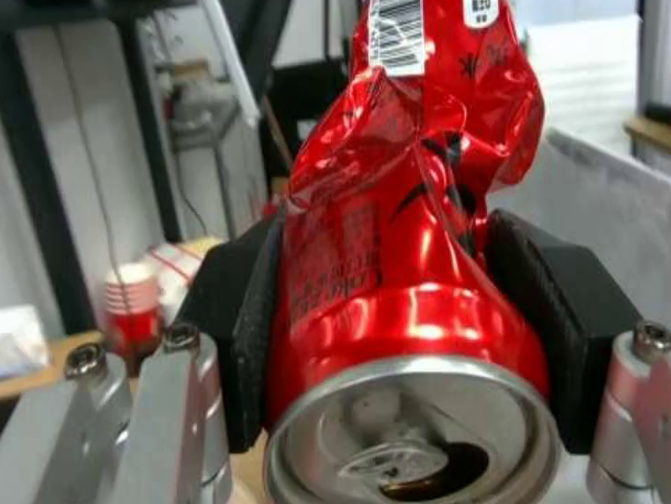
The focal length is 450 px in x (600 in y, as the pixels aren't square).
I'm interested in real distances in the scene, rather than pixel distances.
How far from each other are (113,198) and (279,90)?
1596 mm

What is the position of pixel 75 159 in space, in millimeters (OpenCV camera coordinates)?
(-528, -143, 926)

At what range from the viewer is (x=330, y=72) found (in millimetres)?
2461

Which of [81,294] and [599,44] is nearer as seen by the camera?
[81,294]

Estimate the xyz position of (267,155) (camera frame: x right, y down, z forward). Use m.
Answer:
(-0.421, -0.451, 2.787)

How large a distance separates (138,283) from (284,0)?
654 mm

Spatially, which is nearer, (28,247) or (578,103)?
(28,247)

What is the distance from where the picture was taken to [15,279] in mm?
799

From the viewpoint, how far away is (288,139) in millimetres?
2653

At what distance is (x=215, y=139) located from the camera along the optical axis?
170.6cm

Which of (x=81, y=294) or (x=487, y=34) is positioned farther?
(x=81, y=294)

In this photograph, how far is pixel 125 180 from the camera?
114.4 cm

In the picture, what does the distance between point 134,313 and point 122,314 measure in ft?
0.09

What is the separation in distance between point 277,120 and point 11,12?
1.96 m

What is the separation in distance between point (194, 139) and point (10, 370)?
1118 mm

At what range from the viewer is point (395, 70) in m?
0.12

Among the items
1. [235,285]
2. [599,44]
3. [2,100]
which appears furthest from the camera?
[599,44]

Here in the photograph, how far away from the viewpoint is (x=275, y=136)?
8.557 ft

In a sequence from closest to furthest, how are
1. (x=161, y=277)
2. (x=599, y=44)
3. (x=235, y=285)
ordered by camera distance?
(x=235, y=285), (x=161, y=277), (x=599, y=44)

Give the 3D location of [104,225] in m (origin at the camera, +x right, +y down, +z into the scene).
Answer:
(-0.518, -0.046, 1.027)

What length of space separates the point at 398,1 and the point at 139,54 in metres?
1.22

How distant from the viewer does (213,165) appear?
1729 mm

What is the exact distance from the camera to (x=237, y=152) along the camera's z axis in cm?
206.4
